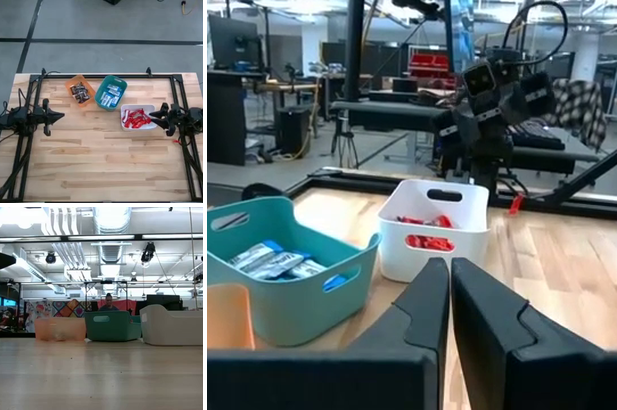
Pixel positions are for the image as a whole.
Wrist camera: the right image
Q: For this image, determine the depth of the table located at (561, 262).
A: Approximately 53.2 cm.
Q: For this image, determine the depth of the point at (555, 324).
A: Approximately 6.6 cm.
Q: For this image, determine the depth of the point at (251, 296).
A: Approximately 30.6 cm.
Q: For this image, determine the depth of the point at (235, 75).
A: Approximately 378.0 cm.
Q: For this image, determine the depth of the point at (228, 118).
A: Approximately 390.9 cm.
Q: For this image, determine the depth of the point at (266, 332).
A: Approximately 32.4 cm.
